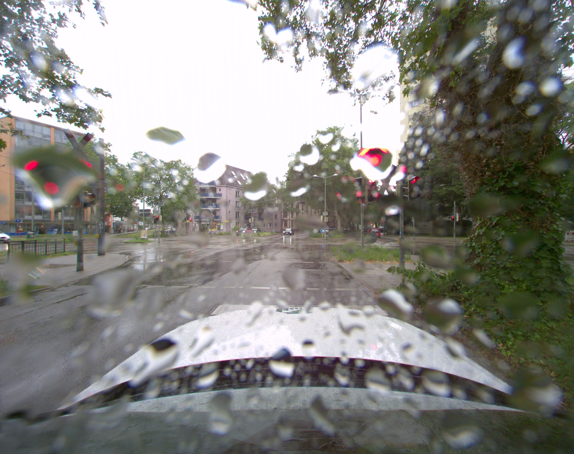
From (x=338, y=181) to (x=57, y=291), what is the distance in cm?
3384

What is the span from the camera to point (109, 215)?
8209mm

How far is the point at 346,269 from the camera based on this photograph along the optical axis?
24.7ft

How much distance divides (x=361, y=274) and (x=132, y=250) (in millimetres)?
15341

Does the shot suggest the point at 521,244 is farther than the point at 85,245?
Yes

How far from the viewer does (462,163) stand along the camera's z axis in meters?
3.44

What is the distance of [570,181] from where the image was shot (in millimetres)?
20550

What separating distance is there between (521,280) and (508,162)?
25.1 metres

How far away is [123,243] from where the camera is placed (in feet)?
74.3

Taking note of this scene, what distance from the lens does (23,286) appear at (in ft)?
17.9

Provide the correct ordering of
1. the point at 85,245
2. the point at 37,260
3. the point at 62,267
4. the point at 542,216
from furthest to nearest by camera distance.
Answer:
the point at 542,216
the point at 37,260
the point at 62,267
the point at 85,245

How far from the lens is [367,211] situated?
283 inches

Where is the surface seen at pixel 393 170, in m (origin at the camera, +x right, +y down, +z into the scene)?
(3.36, -1.78, 7.01)

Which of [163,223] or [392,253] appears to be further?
[163,223]

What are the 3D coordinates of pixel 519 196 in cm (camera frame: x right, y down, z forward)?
(2479, -318, 2326)

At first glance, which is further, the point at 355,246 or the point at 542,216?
the point at 542,216

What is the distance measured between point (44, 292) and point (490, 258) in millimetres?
9120

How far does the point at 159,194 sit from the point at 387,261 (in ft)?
125

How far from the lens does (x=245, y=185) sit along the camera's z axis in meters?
54.4

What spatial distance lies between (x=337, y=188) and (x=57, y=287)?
1285 inches

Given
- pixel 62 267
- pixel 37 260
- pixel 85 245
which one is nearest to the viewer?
pixel 85 245

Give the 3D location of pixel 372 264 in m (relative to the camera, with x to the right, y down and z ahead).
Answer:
(3.21, 1.49, 8.49)

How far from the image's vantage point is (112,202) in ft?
27.3
